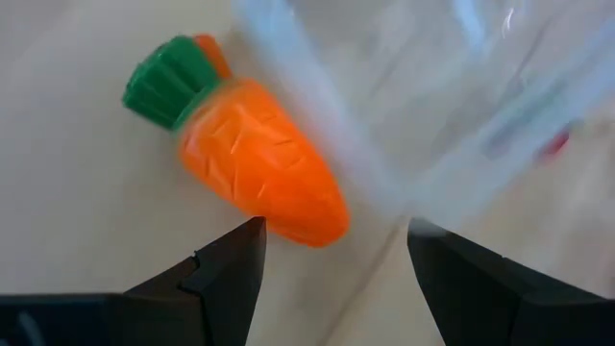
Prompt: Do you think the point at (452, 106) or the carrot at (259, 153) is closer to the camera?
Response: carrot

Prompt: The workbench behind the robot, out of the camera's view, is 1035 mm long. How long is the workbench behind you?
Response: The workbench behind me is 1035 mm long.

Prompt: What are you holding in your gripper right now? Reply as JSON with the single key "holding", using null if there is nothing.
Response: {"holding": null}

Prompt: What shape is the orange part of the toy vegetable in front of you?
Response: It is a chunky, rounded shape that tapers toward a blunt end.

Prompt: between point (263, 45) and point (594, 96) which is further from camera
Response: point (594, 96)

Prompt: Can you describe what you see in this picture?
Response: I see a toy-like orange carrot with a green top lying on a pale surface beside a blurry, clear plastic-looking object, with my two dark gripper fingers at the bottom edge.

